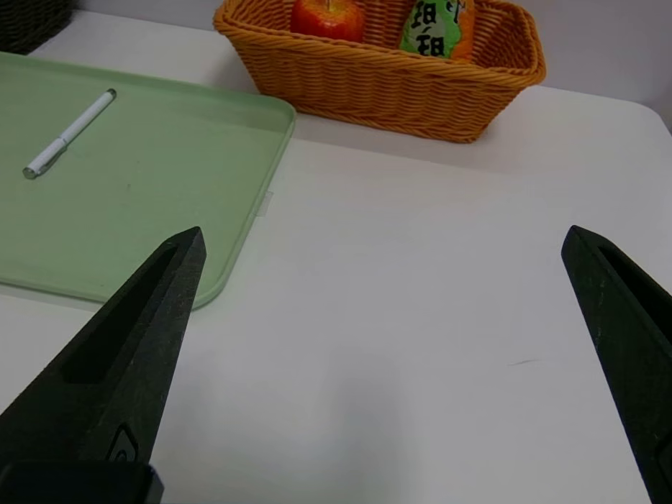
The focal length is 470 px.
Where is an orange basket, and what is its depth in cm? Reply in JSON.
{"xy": [365, 83], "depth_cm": 41.7}
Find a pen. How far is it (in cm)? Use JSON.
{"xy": [45, 159], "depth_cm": 36.6}
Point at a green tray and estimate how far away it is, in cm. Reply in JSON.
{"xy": [167, 167], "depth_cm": 38.5}
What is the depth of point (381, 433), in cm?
25.0
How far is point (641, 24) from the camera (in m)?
0.51
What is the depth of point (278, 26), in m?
0.52
